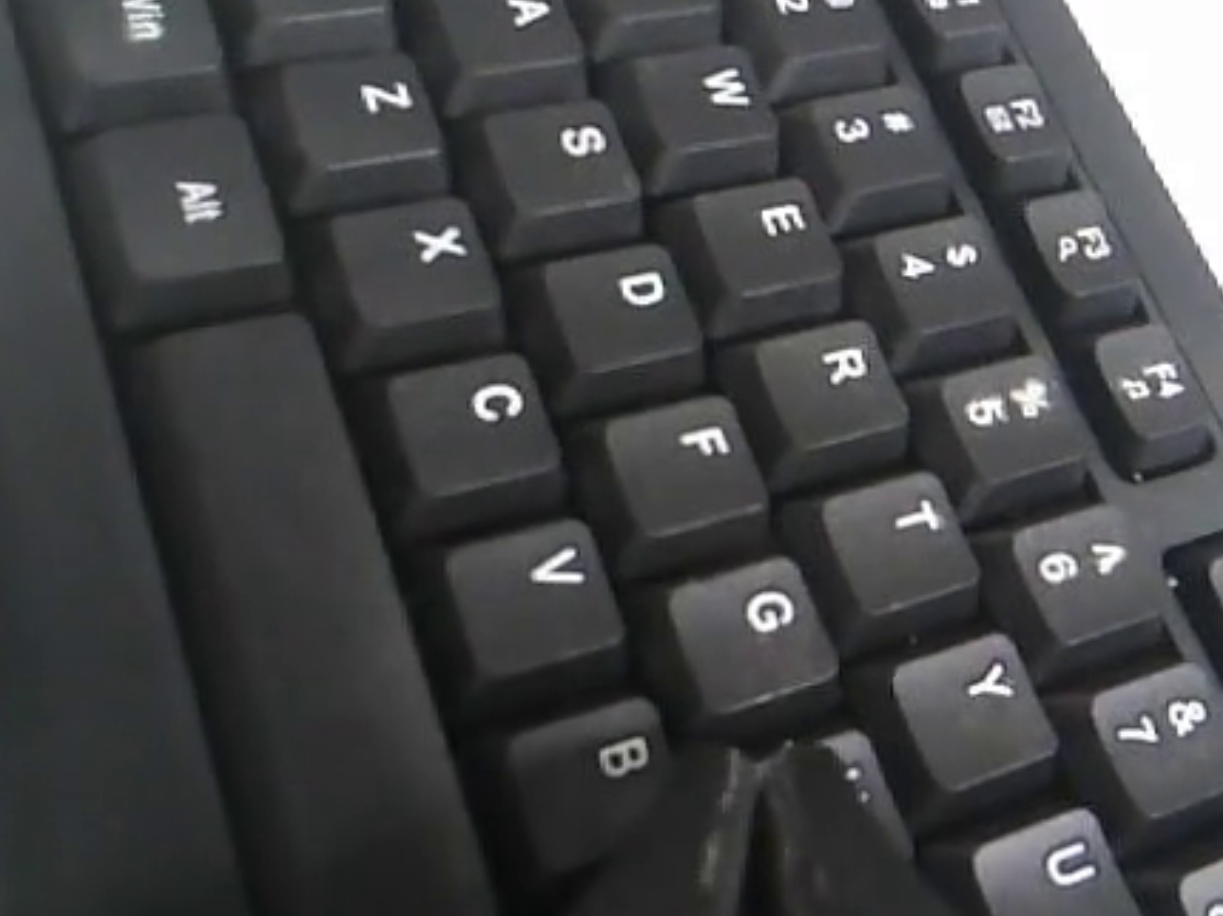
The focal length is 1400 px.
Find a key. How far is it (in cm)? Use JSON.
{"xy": [174, 209], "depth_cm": 13.9}
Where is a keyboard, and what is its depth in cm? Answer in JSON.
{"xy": [490, 357], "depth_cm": 14.3}
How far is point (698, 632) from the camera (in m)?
0.135
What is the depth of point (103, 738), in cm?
12.1
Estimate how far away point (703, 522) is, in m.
0.139
